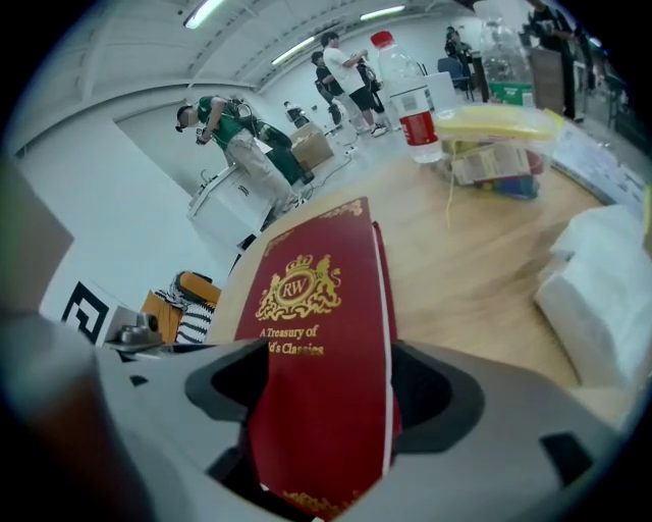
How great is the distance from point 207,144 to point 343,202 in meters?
2.97

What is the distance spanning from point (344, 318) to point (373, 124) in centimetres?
282.9

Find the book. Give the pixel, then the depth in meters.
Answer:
(317, 307), 0.105 meters

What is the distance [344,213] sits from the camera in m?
0.14

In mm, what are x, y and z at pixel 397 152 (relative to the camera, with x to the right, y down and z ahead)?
(690, -1090, 1234)

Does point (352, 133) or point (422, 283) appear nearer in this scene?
point (422, 283)

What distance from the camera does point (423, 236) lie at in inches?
6.01

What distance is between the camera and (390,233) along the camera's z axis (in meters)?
0.18

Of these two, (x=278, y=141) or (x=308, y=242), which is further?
(x=278, y=141)

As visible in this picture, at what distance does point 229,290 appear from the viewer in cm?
36.4

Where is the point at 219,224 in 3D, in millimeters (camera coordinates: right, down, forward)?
(-1080, -391, 1334)

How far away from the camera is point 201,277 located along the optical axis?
0.72 metres

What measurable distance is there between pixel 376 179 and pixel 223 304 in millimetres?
450

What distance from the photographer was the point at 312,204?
0.36 metres

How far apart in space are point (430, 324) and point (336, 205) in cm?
25.7

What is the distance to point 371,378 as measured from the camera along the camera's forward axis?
0.07m

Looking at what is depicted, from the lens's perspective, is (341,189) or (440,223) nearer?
(440,223)

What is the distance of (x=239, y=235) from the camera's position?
4.789ft
